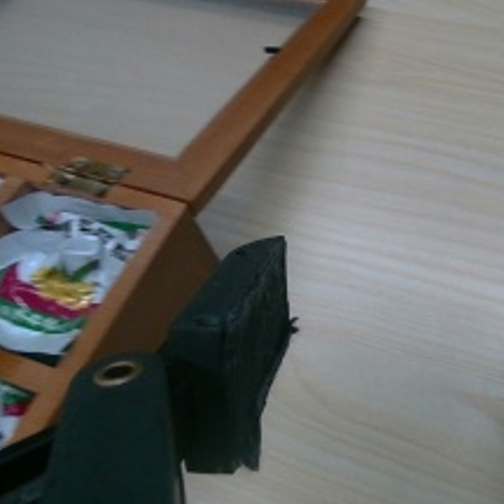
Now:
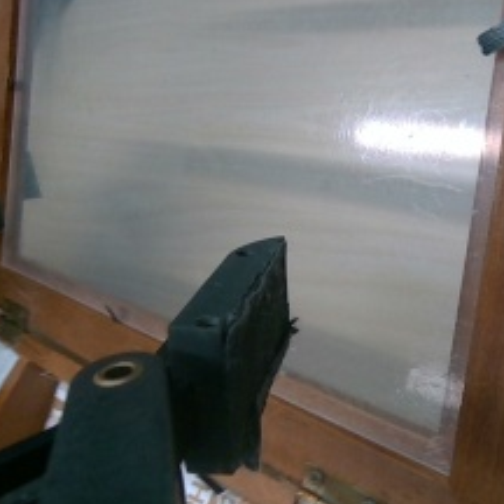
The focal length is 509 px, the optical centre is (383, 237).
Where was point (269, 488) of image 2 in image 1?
[32, 170]
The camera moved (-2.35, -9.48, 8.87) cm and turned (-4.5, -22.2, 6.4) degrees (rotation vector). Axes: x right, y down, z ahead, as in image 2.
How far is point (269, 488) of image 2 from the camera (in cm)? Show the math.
Match in image 1: (32, 170)
Lens distortion: small
With the camera's turn undone = (32, 170) rotated by (4.5, 22.2, -6.4) degrees = (263, 166)
Disparity in y = 166 - 488 = -322 px
Pixels from centre = 166 - 237 = -71 px
Depth = (focal length * move down - pixels from centre * move ahead) / disparity = (509 * (-9.48) - (-71) * 8.87) / (-322) = (-4825.32 - (-629.77)) / (-322) = -4195.55 / (-322) = 13.0 cm
